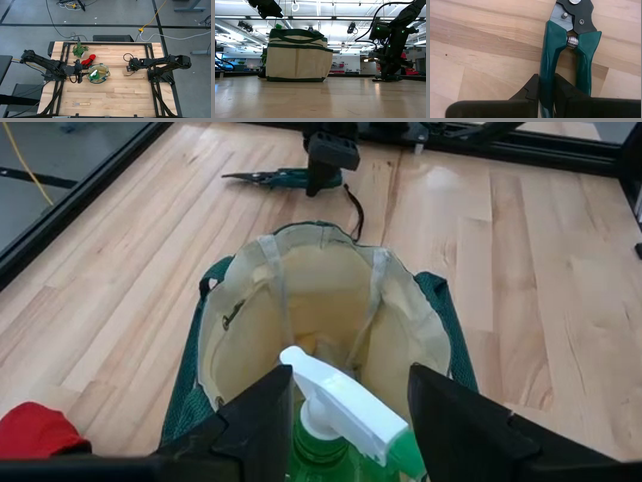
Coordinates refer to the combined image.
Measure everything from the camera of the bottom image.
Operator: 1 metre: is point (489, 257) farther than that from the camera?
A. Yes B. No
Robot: B.
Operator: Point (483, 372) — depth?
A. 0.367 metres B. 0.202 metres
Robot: A.
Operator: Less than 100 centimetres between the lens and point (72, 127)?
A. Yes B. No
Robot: B.
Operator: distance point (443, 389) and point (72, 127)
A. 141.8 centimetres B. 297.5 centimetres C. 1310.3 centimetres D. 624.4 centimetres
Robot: B.
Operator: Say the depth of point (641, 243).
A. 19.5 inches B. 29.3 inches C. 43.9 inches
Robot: A.
